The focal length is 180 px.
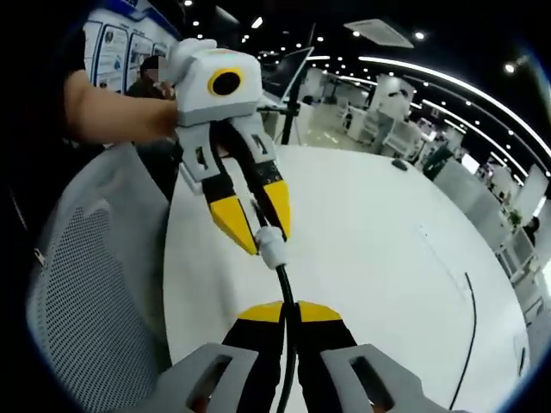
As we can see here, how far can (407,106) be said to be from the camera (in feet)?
7.717

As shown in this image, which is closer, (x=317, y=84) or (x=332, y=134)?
(x=332, y=134)

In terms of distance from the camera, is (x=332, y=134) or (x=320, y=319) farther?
(x=332, y=134)

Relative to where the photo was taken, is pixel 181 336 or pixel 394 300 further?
pixel 394 300

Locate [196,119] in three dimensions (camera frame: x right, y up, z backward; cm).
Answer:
(-7.4, 8.2, -13.2)

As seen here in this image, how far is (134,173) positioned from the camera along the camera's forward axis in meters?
0.232

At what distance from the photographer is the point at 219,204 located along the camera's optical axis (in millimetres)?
127

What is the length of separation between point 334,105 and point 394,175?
5230mm

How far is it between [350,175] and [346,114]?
4601 millimetres

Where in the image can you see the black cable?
(287,297)

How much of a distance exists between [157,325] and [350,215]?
41.7 cm

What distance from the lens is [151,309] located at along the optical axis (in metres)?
0.174

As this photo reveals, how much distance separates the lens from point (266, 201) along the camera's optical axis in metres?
0.147

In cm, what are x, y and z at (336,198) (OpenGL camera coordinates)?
(13.3, 3.6, -43.4)

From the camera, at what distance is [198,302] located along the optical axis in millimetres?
198

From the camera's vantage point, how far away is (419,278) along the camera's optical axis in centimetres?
27.7

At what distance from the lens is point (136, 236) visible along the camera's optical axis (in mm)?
207

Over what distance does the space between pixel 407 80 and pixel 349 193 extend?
5.793m
